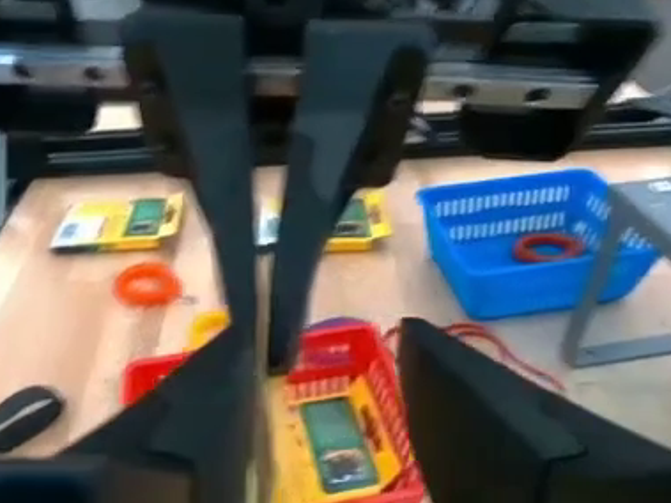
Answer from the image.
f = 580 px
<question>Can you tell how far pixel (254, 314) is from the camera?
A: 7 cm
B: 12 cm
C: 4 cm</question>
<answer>B: 12 cm</answer>
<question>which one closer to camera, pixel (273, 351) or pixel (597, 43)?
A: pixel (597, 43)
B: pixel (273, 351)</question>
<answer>B: pixel (273, 351)</answer>
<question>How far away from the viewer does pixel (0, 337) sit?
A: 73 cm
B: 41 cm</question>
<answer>B: 41 cm</answer>
